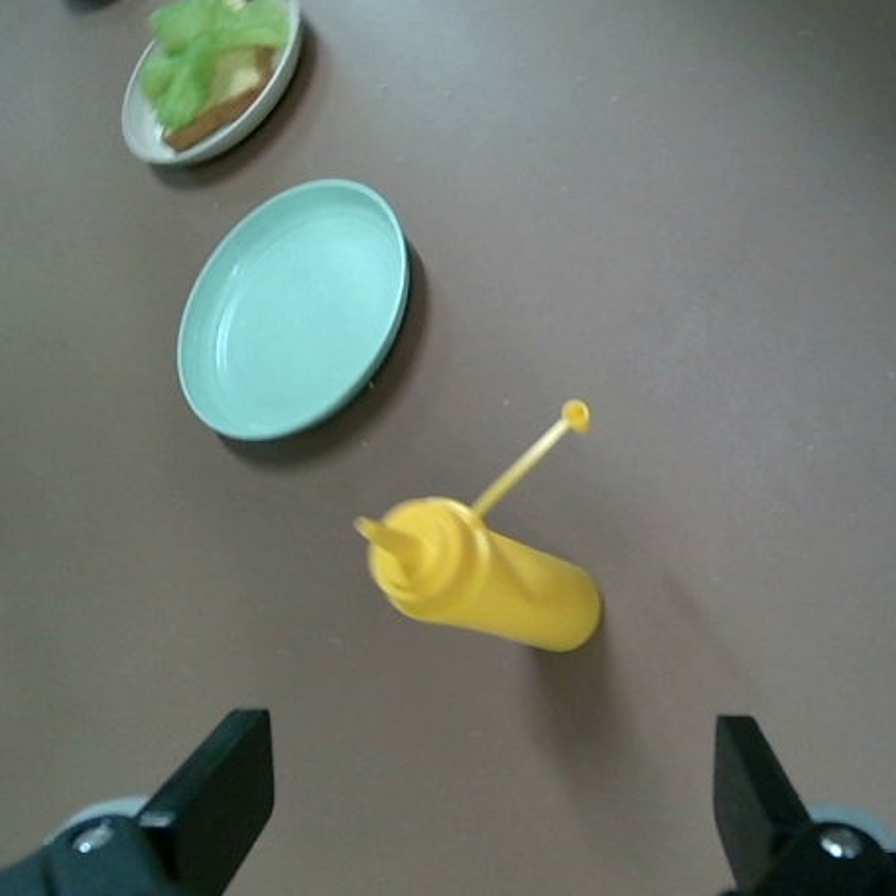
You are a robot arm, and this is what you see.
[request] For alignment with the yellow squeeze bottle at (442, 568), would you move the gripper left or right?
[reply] left
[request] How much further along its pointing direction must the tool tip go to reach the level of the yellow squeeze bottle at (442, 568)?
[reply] 112 mm
